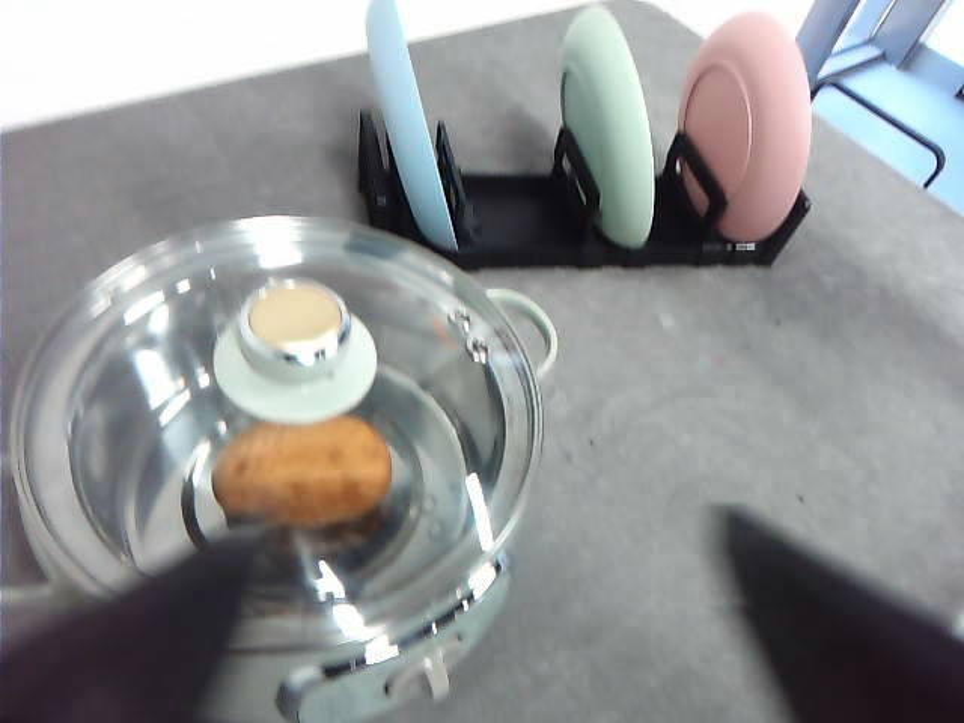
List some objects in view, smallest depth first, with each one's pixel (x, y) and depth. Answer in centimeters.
- glass pot lid: [124, 414]; 36.1 cm
- blue plate: [402, 112]; 45.7 cm
- green plate: [601, 95]; 52.1 cm
- pink plate: [746, 104]; 56.7 cm
- black dish rack: [499, 220]; 66.0 cm

